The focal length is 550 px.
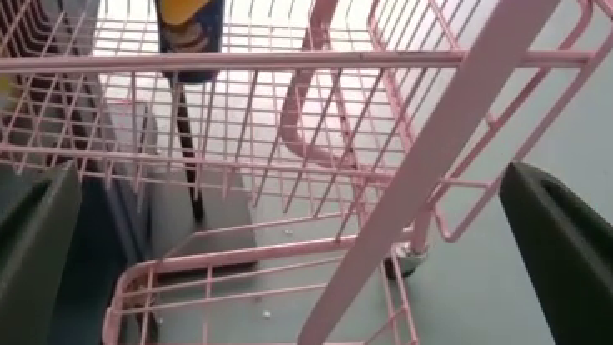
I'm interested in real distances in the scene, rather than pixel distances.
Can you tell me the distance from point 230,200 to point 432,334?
492mm

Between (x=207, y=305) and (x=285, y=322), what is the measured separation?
14.8 centimetres

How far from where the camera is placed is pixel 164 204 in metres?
1.185

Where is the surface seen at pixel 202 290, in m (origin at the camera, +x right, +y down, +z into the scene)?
(-0.200, 0.226, 1.025)

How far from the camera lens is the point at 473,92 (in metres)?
0.326

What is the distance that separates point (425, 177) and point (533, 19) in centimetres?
11.9

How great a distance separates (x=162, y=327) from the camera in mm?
973

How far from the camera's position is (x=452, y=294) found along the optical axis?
1085 mm

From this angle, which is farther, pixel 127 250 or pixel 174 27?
pixel 127 250

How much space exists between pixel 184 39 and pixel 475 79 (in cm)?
30.1

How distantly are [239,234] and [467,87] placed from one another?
86.7 cm

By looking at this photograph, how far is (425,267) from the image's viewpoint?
1123 millimetres

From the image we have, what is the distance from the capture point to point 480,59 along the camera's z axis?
1.022 ft

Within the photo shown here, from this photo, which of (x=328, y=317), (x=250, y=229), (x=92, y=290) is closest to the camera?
(x=328, y=317)

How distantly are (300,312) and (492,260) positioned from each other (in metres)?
0.409

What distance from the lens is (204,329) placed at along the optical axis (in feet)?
3.191

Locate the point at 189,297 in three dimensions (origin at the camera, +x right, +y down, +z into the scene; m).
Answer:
(-0.223, 0.236, 1.010)

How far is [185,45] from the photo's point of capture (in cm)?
52.7

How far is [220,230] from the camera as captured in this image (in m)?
1.124

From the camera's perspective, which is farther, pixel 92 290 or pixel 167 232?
pixel 167 232

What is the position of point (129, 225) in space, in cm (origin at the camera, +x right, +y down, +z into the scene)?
(-32.7, 9.8, 97.7)

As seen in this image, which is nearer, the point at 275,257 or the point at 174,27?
the point at 174,27

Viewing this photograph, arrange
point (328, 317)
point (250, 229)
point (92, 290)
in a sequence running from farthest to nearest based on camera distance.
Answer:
point (250, 229) → point (92, 290) → point (328, 317)
